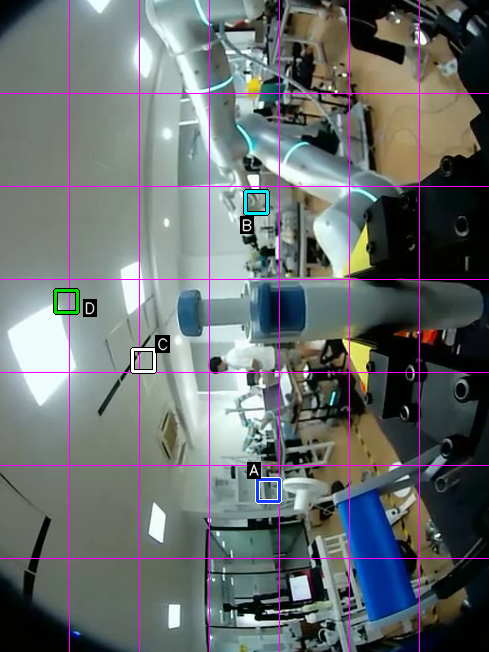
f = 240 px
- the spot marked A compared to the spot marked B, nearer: spot marked B
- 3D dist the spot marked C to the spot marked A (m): 3.37
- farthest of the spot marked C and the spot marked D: spot marked C
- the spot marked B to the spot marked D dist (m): 1.75
